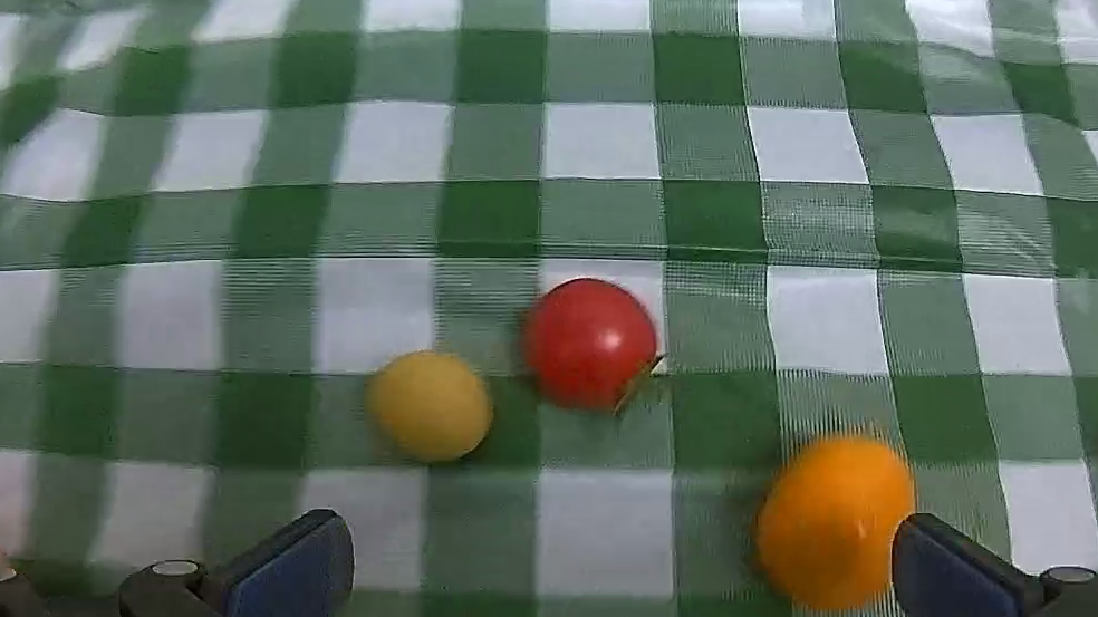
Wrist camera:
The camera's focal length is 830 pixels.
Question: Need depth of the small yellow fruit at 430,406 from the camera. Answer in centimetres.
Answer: about 19.0 cm

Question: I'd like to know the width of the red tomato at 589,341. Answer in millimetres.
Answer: about 32 mm

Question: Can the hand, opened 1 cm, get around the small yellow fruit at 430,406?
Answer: no

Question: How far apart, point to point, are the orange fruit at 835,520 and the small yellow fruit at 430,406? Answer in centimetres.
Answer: about 9.6 cm

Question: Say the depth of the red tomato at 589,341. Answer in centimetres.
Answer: about 19.4 cm

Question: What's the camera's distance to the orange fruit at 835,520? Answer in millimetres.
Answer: about 172 mm

